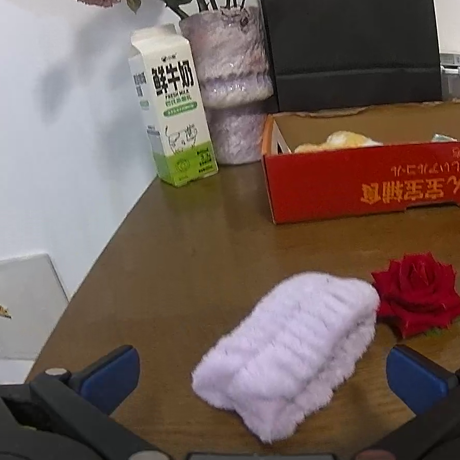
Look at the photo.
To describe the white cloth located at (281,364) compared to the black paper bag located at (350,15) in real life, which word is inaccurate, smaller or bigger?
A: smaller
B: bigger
B
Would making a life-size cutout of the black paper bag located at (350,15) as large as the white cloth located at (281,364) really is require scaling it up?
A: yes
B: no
B
